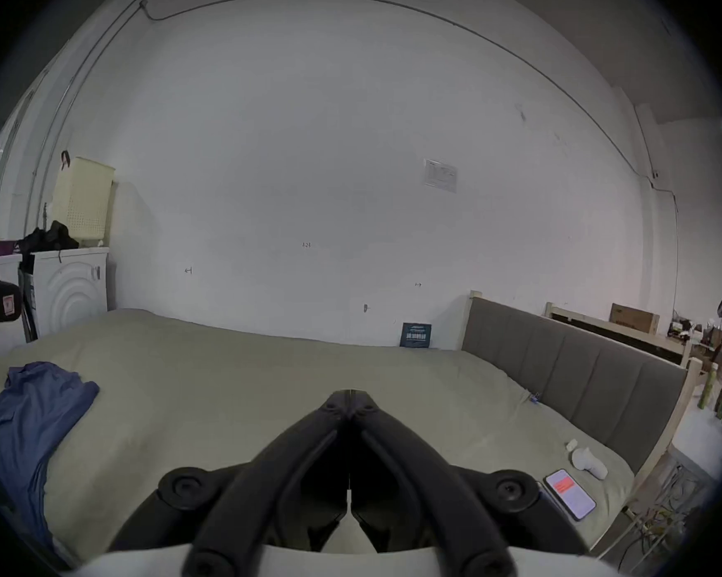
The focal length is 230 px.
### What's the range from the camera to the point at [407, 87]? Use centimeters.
108.8 cm

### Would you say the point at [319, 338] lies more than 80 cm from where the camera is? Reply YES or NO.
YES

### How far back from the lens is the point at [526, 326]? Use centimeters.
80.5 cm

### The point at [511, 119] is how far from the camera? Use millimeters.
1225 mm

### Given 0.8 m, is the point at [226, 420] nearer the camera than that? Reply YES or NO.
YES

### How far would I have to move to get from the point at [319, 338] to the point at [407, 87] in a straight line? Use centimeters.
159.6 cm

